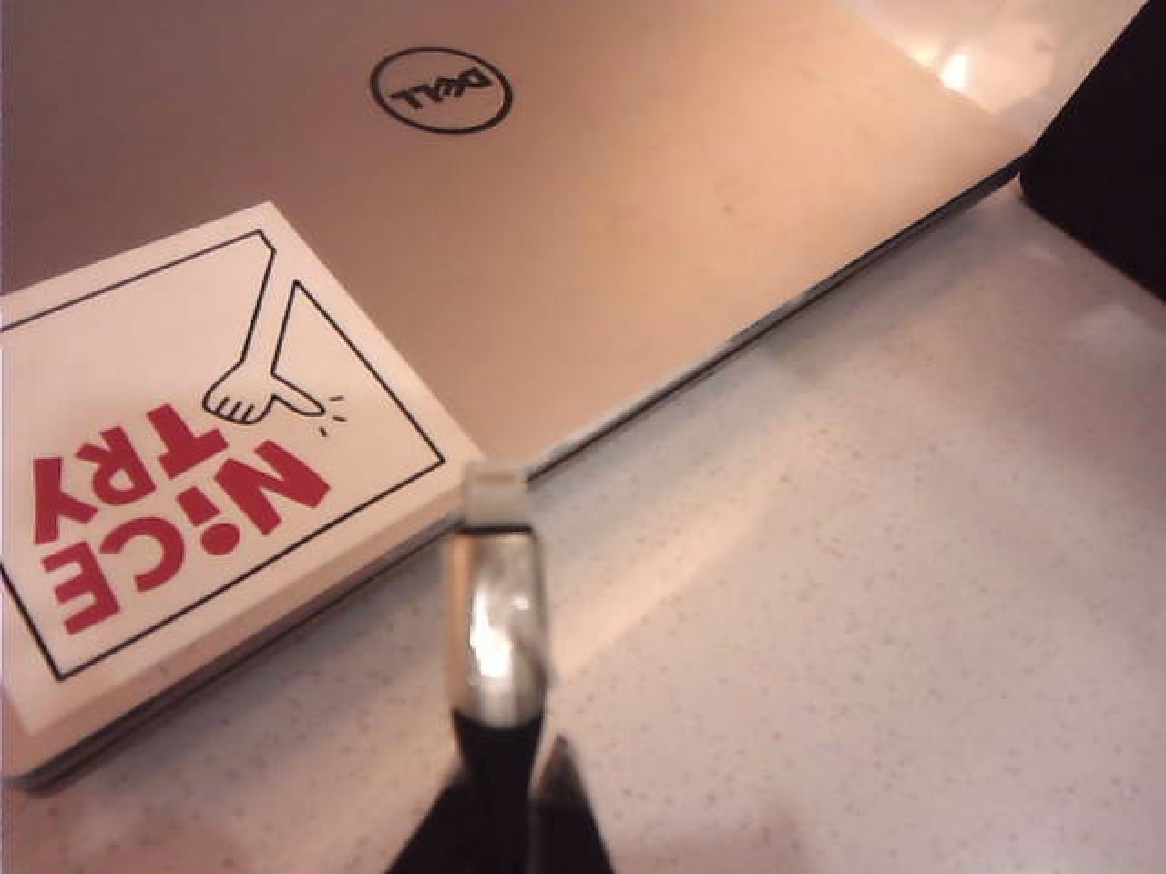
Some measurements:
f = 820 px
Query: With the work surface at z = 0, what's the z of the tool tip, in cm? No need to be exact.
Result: 7 cm
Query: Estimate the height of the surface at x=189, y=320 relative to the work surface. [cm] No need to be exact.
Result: 2 cm
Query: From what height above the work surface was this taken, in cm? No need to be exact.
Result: 17 cm
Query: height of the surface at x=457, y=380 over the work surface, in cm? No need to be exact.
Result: 2 cm
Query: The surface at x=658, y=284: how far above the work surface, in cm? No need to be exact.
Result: 2 cm
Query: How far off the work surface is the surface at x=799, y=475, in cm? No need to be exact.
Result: 0 cm
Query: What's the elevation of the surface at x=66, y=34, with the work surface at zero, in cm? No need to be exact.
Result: 2 cm
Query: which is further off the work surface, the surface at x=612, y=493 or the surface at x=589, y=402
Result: the surface at x=589, y=402
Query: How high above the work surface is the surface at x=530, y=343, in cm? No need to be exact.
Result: 2 cm
